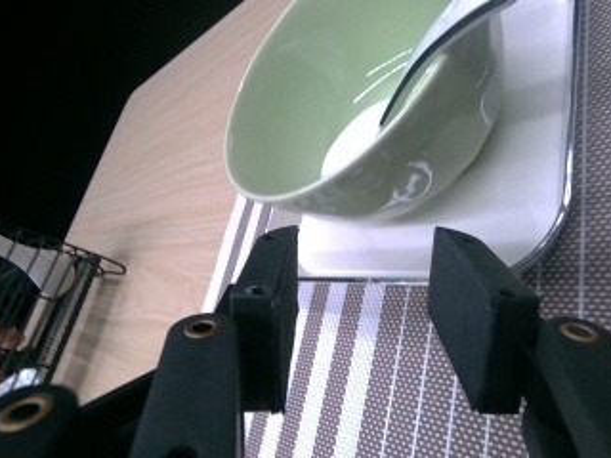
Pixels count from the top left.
- Quick check: how far is the white square plate at pixel x=510, y=191 from the white spoon at pixel x=440, y=33? No need to be exact.
- approx. 7 cm
- Estimate depth: the green bowl at pixel x=321, y=123. No need to be exact.
- approx. 21 cm
- closest to cam between the white square plate at pixel x=510, y=191 and the white spoon at pixel x=440, y=33?
- the white spoon
- I want to know how far the point at x=312, y=334 is from the camera. No need to be exact.
- approx. 20 cm
- Find how much deeper the point at x=46, y=222 is than the point at x=472, y=126 in this image. No need to be exact.
- approx. 105 cm
- How far is the point at x=466, y=260 from where the picture was taken? No need to be exact.
- approx. 8 cm
